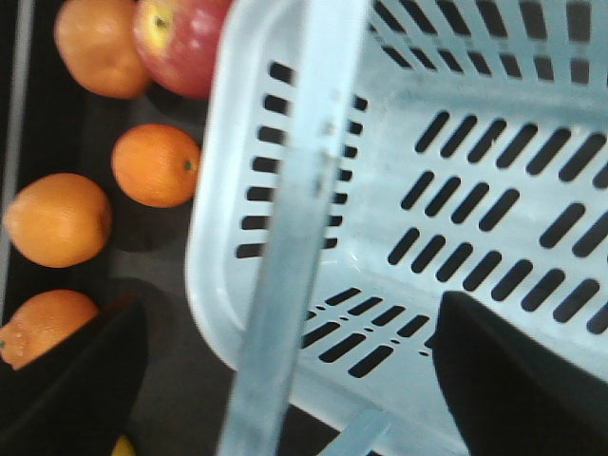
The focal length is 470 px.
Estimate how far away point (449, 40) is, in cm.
23.6
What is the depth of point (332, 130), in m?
0.091
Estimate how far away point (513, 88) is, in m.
0.279
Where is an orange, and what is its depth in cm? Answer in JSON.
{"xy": [58, 220], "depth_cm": 43.4}
